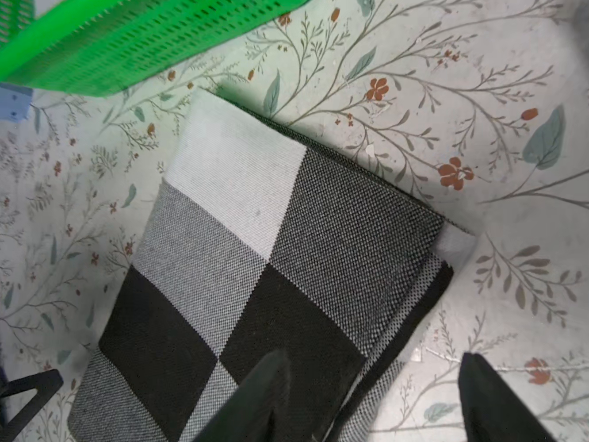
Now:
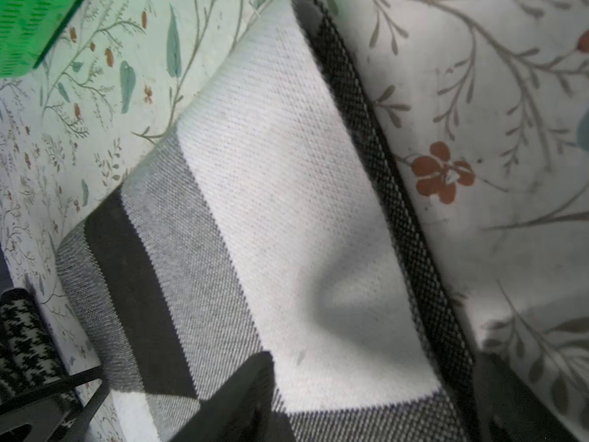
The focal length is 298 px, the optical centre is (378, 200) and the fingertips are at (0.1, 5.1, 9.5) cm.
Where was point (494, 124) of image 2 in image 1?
[484, 149]
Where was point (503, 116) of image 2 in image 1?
[489, 145]
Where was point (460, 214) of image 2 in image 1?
[466, 195]
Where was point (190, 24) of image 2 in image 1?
[291, 82]
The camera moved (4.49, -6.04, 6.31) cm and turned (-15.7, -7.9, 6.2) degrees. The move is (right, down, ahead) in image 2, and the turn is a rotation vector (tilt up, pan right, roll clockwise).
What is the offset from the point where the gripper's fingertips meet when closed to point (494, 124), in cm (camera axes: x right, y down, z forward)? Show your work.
Same point in image 1: (484, 149)
Lens distortion: small
Corrected for the turn = (484, 149) rotated by (15.7, 7.9, -6.2) degrees = (535, 36)
Parallax in y = 36 - 124 = -88 px
Pixels from centre = 36 - 200 = -164 px
Depth = (focal length * move down - pixels from centre * move ahead) / parallax = (298 * (-6.04) - (-164) * 6.31) / (-88) = (-1799.92 - (-1034.84)) / (-88) = -765.08 / (-88) = 8.7 cm
Right of the camera = (x - centre x) * depth / focal length = (494 - 378) * 8.7 / 298 = 3.4 cm
Down from the camera = (y - centre y) * depth / focal length = (124 - 200) * 8.7 / 298 = -2.2 cm
Offset = (right, down, depth) - fingertips = (3.4, -2.2, 8.7) - (0.1, 5.1, 9.5) = (3.3, -7.3, -0.8) cm
Between the fingers? no
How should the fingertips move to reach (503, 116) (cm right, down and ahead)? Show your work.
Same point in image 1: (489, 145)
Lens distortion: small
Corrected for the turn = (489, 145) rotated by (15.7, 7.9, -6.2) degrees = (541, 29)
Parallax in y = 29 - 116 = -87 px
Pixels from centre = 29 - 200 = -171 px
Depth = (focal length * move down - pixels from centre * move ahead) / parallax = (298 * (-6.04) - (-171) * 6.31) / (-87) = (-1799.92 - (-1079.01)) / (-87) = -720.91 / (-87) = 8.3 cm
Right of the camera = (x - centre x) * depth / focal length = (503 - 378) * 8.3 / 298 = 3.5 cm
Down from the camera = (y - centre y) * depth / focal length = (116 - 200) * 8.3 / 298 = -2.3 cm
Offset = (right, down, depth) - fingertips = (3.5, -2.3, 8.3) - (0.1, 5.1, 9.5) = (3.4, -7.4, -1.2) cm
Between the fingers? no
